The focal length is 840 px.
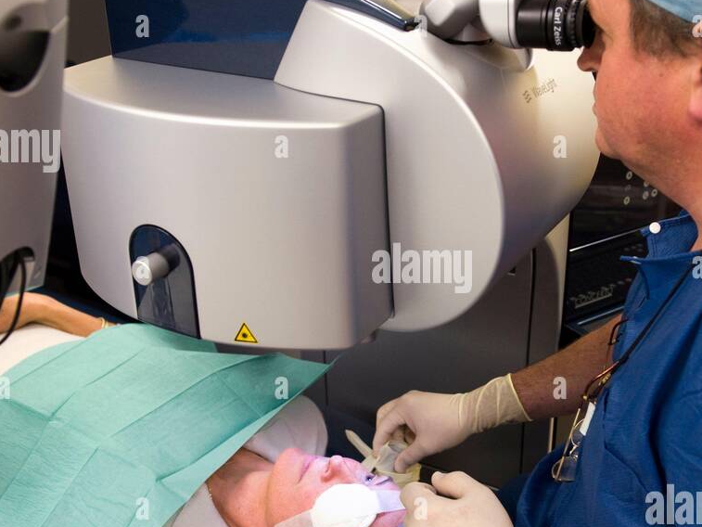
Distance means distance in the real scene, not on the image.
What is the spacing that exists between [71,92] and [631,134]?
59 centimetres

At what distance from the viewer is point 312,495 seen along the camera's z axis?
1099 millimetres

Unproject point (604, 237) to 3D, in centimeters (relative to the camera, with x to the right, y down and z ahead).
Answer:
(39, -4, 128)

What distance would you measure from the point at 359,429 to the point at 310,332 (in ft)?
1.83

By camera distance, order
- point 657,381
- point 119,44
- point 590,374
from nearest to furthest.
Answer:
point 657,381 → point 119,44 → point 590,374

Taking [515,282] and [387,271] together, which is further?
[515,282]

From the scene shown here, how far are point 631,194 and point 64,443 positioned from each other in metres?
0.90

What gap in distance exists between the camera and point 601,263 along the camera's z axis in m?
1.29

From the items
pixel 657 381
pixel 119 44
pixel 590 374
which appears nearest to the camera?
pixel 657 381

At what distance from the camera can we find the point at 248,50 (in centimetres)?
92

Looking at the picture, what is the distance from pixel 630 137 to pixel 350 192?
1.06 ft

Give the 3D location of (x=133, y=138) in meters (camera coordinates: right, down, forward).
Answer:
(-0.21, -0.12, 0.83)

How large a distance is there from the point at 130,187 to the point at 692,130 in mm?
572

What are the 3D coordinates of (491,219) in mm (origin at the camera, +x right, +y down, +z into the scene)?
(138, -43, 821)

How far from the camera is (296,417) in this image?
4.12 ft

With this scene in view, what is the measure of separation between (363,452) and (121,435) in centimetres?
36

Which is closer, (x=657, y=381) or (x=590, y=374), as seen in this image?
(x=657, y=381)

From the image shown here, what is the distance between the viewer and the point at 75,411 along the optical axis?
115 centimetres

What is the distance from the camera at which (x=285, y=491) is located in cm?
111

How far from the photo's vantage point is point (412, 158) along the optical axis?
2.73 ft

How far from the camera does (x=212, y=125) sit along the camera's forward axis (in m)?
0.79

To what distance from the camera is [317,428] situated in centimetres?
127

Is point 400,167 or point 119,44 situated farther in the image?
point 119,44
